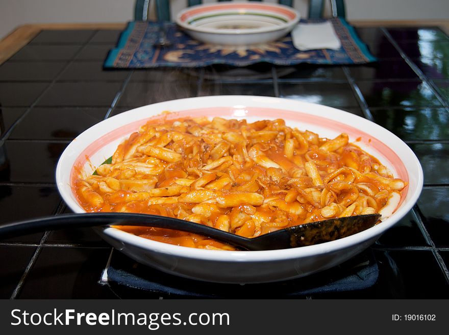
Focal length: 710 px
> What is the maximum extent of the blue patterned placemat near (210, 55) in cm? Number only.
45
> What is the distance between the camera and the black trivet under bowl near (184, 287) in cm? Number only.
64
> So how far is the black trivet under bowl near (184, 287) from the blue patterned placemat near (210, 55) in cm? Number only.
62
